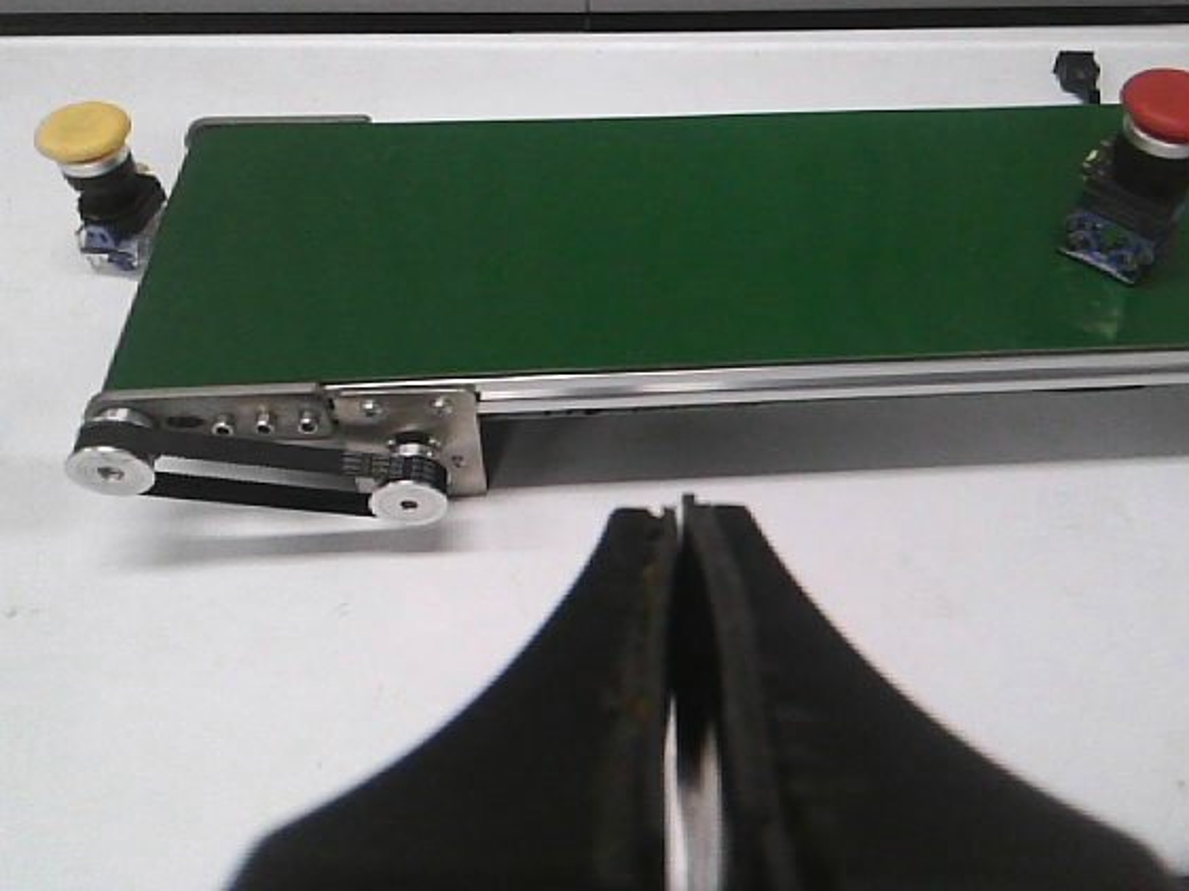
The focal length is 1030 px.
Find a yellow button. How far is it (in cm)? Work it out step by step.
Pixel: (87, 130)
Endpoints: (37, 132), (127, 132)
Size in the image = 127 − 37 = 90 px
Physical size ≈ 3.7 cm
Distance = focal length × physical size ÷ size in the image = 1030 × 3.7 ÷ 90 = 42.3 cm
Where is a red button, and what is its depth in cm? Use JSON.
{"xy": [1177, 106], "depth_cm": 37.8}
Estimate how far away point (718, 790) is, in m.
0.082
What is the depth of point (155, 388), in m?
0.361
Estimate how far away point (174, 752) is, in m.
0.348
